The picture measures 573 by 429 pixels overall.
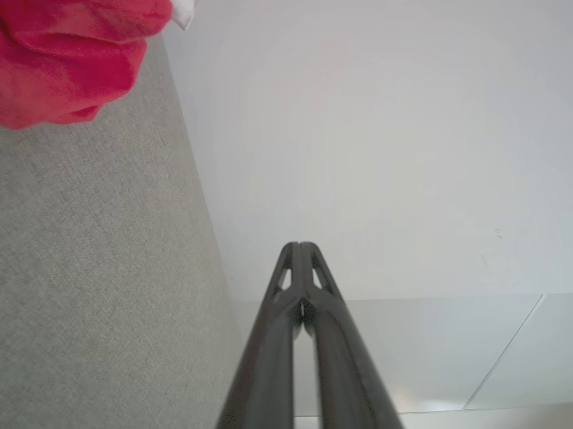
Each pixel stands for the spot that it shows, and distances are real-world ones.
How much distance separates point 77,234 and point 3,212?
0.05m

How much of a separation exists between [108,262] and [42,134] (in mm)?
98

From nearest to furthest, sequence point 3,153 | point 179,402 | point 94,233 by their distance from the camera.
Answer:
point 3,153, point 94,233, point 179,402

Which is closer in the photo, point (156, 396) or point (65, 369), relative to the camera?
point (65, 369)

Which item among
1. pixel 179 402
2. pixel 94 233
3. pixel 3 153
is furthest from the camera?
pixel 179 402

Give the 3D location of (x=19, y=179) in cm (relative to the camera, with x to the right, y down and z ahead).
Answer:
(-14.2, -1.9, 15.6)

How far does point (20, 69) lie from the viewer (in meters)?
0.14

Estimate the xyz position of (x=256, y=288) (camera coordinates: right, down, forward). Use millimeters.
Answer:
(-80, 195, 776)

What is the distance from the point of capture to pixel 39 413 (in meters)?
0.16

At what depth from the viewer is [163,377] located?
29.1 cm

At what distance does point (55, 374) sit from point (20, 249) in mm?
78

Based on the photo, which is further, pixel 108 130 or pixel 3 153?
pixel 108 130

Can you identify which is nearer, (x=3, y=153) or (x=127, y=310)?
(x=3, y=153)

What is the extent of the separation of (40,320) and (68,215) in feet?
0.20

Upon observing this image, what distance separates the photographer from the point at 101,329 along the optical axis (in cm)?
21.1

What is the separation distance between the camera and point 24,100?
5.48 inches

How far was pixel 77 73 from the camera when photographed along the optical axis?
6.23 inches

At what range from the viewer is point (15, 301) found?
0.15 meters

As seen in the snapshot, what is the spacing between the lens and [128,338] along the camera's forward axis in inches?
9.45

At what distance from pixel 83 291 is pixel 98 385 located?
0.07 metres

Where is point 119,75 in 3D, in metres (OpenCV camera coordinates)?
(-0.102, -0.085, 0.178)

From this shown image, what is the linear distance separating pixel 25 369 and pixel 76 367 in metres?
0.04

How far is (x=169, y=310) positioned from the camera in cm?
31.0
